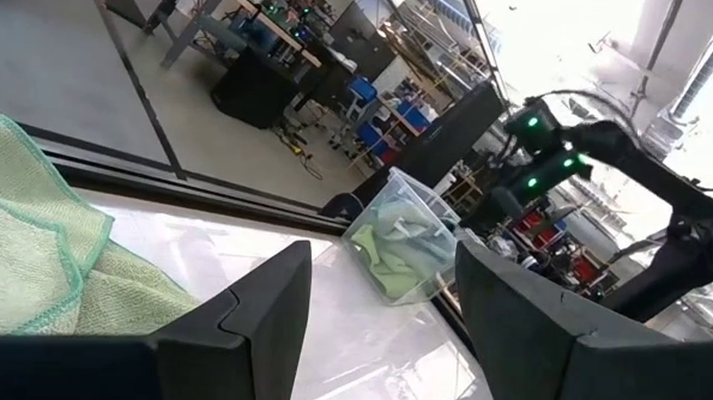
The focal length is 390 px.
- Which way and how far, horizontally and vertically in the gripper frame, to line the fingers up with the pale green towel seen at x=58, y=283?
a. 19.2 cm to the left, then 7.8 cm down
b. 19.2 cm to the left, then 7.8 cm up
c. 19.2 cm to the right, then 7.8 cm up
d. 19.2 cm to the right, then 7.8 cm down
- a
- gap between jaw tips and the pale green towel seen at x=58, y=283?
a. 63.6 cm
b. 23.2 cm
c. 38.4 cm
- b
